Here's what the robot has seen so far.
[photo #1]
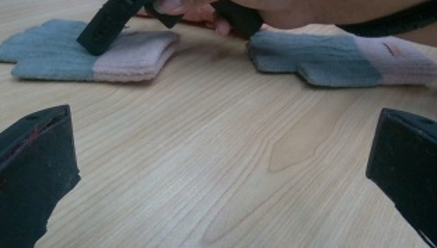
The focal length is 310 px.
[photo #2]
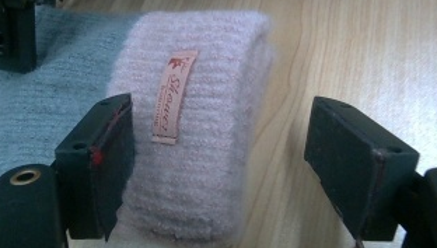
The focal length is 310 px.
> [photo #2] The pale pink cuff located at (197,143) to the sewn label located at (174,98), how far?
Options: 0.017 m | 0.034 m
0.017 m
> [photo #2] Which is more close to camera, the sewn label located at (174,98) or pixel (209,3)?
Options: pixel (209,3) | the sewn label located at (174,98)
the sewn label located at (174,98)
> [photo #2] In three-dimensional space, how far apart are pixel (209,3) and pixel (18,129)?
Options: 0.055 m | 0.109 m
0.109 m
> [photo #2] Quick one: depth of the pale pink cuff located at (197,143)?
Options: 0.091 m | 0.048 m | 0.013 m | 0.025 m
0.091 m
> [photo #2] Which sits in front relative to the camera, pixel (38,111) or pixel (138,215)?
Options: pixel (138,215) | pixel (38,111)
pixel (138,215)
